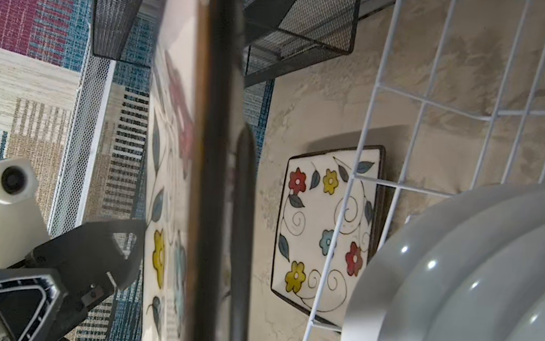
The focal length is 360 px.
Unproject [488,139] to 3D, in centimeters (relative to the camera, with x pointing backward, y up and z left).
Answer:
(-37.4, 2.6, -19.8)

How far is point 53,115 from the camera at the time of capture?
660mm

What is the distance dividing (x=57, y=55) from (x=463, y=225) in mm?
737

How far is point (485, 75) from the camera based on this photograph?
1.292ft

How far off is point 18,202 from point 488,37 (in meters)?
0.462

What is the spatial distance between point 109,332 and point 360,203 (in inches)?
23.72

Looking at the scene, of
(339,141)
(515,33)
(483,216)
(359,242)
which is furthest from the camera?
(339,141)

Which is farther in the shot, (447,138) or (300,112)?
(300,112)

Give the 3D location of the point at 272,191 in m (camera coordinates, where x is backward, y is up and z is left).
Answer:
(-0.717, -0.039, 0.005)

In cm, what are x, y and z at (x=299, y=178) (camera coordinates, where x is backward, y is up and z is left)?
(-57.9, -1.3, -3.8)

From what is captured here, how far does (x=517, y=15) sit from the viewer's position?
38.1cm

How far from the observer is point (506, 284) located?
0.556 feet

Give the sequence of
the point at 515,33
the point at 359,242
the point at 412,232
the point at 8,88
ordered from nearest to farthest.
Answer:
the point at 412,232 < the point at 515,33 < the point at 359,242 < the point at 8,88

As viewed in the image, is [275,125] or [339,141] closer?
[339,141]

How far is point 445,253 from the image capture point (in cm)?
19.3

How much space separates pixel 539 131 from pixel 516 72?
59mm

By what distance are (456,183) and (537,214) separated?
0.716 ft

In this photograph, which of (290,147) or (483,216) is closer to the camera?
(483,216)

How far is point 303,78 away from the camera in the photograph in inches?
27.56

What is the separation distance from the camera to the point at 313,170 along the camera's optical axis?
55.2 centimetres

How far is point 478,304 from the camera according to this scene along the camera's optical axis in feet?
0.567

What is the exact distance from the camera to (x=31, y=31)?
0.635 m

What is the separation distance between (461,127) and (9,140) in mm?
727
